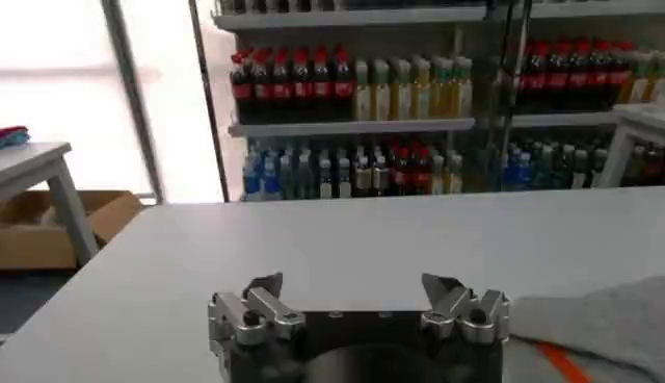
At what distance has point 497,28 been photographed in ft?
3.780

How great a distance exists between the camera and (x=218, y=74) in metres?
1.595

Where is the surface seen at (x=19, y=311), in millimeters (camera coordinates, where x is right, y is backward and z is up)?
(-1352, -1467, -496)

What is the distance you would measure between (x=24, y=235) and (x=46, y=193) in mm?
479

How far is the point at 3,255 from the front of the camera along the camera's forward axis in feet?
5.434

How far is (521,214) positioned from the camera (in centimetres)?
47.5

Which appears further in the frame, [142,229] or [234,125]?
[234,125]

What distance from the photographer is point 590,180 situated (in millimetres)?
1333

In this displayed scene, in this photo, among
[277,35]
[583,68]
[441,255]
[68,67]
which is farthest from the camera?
[68,67]

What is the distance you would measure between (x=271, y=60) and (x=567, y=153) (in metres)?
1.158

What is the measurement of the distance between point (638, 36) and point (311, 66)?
1.420m

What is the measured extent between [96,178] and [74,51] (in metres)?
0.716

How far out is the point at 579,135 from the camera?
1.426 meters

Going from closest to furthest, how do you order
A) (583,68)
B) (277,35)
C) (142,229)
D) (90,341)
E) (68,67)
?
1. (90,341)
2. (142,229)
3. (583,68)
4. (277,35)
5. (68,67)

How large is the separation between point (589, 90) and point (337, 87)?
2.979ft

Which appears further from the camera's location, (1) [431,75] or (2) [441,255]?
(1) [431,75]

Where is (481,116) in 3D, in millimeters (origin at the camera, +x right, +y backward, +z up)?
(520, -1201, 281)

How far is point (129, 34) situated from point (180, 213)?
1.681m

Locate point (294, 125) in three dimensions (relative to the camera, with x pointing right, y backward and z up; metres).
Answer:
(-0.138, -1.213, 0.249)

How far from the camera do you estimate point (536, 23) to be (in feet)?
4.577

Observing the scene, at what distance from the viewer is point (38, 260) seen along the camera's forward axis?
65.35 inches

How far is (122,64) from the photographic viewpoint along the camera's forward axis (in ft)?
5.734

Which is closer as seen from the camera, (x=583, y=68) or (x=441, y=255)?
(x=441, y=255)
